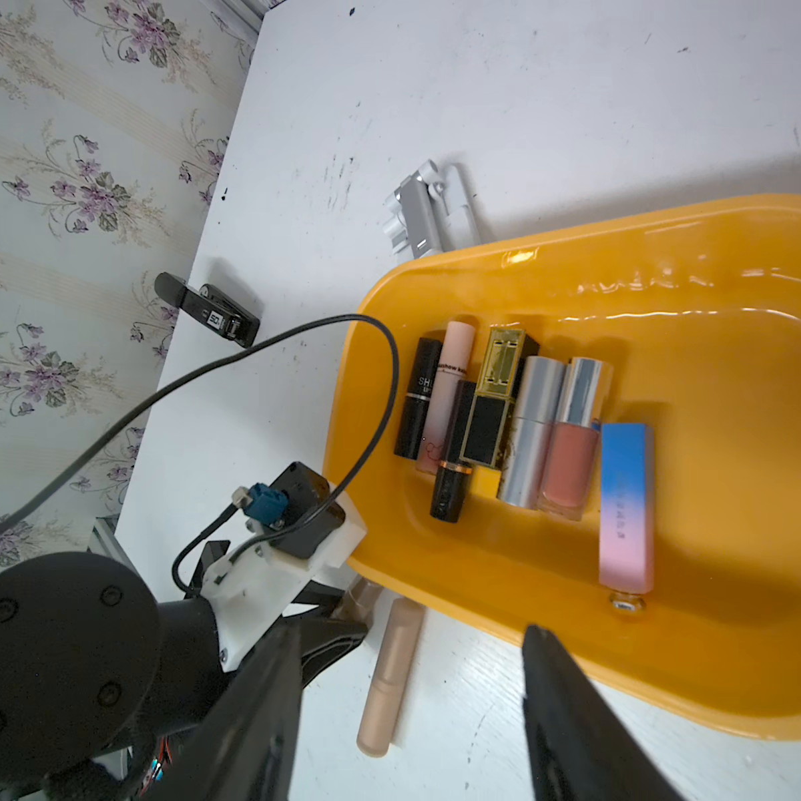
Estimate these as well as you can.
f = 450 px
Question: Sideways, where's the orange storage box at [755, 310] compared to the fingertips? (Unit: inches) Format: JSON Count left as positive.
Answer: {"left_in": -6.1}

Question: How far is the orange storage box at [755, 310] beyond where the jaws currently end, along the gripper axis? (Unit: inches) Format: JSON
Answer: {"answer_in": 5.2}

